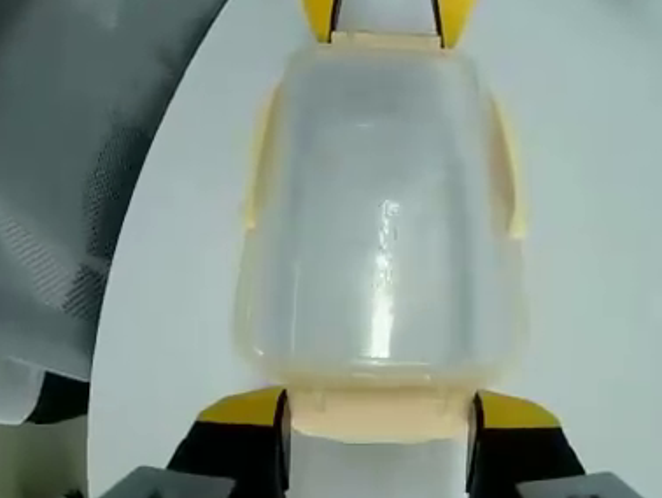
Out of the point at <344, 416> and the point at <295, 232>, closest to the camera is the point at <344, 416>.
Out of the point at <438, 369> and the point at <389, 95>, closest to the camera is the point at <438, 369>.
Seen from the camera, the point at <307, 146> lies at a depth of 23.5 cm.
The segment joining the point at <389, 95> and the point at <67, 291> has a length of 26.5 cm.
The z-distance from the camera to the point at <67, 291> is 20.4 cm.
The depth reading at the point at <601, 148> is 23.3 cm.
